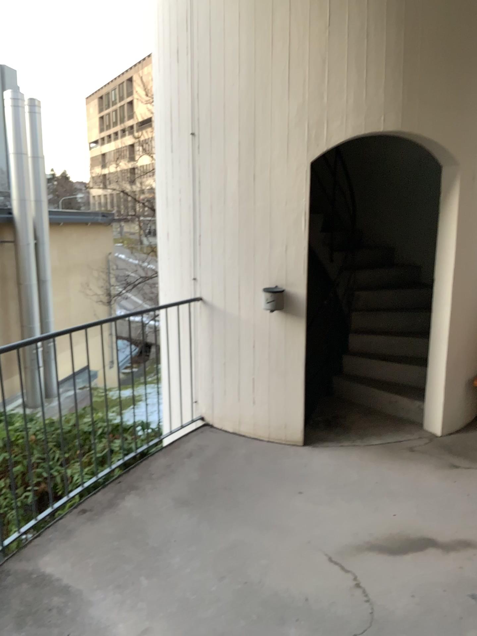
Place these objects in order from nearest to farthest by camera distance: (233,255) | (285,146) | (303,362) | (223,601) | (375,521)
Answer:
(223,601) → (375,521) → (285,146) → (233,255) → (303,362)

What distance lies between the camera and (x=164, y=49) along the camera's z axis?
4.11 metres

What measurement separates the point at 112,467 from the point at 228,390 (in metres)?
1.09

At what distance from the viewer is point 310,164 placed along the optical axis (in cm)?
432

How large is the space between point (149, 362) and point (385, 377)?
2.28 metres

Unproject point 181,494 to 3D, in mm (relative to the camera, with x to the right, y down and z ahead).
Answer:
(-331, 1082, 3139)

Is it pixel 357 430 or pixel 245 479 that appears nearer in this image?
pixel 245 479

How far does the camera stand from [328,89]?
3.43 m

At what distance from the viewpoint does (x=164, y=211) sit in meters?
4.23

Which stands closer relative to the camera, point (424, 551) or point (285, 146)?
point (424, 551)

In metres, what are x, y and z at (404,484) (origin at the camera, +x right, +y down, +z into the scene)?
(1.04, 1.08, 3.31)

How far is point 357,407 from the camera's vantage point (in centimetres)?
462

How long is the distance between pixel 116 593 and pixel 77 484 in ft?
2.94

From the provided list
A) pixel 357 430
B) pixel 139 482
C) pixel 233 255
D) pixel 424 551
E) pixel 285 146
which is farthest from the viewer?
pixel 357 430

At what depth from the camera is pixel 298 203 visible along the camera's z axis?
3568 mm

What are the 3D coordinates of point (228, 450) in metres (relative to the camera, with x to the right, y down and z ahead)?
(-0.06, 0.98, 3.76)

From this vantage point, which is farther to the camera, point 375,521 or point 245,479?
point 245,479

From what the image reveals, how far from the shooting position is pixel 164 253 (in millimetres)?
4312

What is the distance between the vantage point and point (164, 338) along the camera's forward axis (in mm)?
4387

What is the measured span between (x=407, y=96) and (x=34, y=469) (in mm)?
3208

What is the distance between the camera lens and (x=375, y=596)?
2316mm

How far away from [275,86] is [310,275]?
1.77 metres

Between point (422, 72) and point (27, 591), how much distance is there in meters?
3.68
